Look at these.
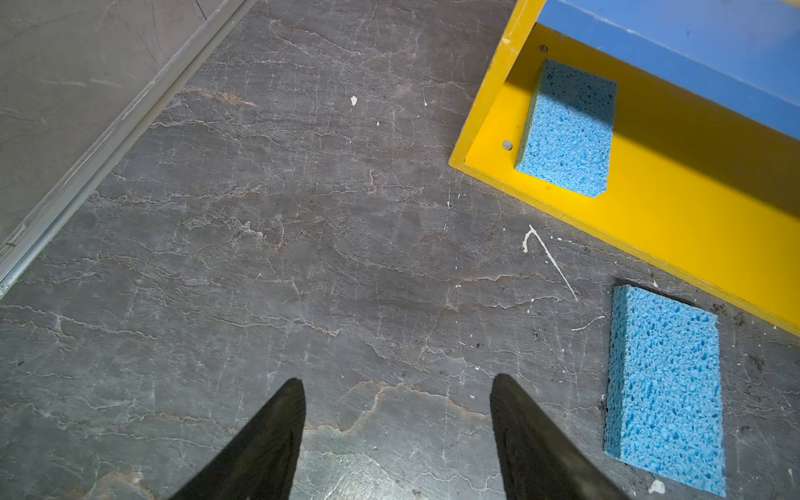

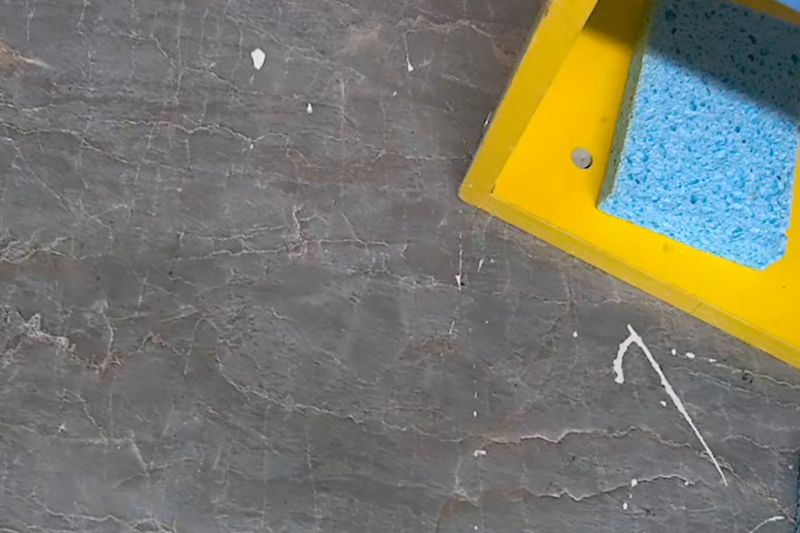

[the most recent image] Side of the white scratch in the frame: right.
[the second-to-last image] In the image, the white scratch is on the right.
